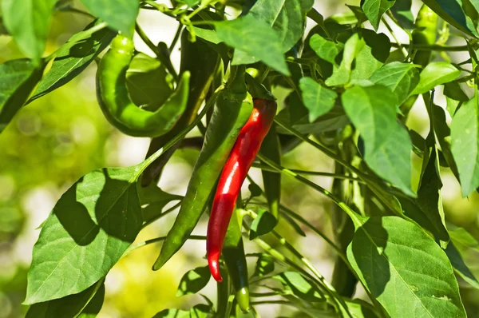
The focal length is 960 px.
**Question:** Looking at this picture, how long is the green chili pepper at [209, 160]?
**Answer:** 0.126 m

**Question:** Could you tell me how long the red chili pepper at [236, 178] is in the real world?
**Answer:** 0.106 m

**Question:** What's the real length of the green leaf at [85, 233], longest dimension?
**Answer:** 0.092 m

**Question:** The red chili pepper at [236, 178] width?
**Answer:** 0.013 m

